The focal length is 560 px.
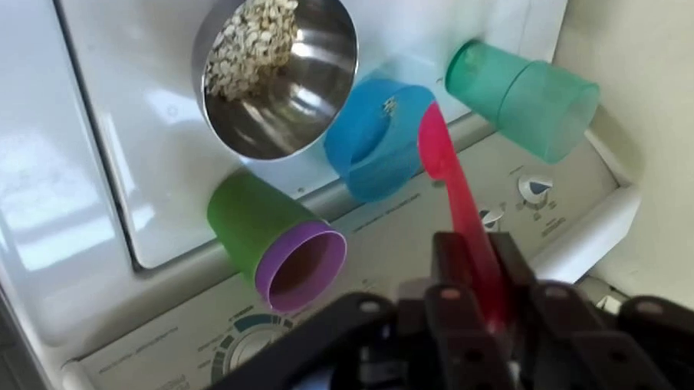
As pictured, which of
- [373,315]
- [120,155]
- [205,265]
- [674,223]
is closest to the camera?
[373,315]

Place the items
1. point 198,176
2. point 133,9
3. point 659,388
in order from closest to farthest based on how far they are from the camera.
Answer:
point 659,388
point 133,9
point 198,176

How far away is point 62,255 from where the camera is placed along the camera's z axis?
1.303 feet

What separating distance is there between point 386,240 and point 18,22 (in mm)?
356

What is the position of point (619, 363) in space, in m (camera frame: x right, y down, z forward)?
(0.046, 0.029, 0.094)

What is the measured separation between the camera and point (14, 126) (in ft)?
1.106

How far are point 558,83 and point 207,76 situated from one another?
12.82 inches

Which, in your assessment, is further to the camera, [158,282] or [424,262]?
[424,262]

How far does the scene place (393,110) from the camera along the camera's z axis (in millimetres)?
560

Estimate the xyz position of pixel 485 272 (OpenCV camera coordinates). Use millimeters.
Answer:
(37, 21, 148)

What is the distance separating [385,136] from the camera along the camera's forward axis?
1.890 feet

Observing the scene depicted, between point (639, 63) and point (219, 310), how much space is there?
61.8 centimetres

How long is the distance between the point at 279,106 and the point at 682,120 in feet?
1.859

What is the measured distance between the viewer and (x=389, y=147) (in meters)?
0.579

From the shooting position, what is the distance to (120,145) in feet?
1.279

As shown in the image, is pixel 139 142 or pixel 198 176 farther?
pixel 198 176

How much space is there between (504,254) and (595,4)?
28.16 inches

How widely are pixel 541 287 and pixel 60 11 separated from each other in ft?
1.036

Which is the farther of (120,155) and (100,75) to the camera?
(120,155)

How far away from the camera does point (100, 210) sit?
0.402 m

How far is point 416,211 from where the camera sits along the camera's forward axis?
1.934ft

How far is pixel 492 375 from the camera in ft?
0.298

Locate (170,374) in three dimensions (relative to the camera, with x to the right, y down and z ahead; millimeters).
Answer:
(-135, 138, 434)
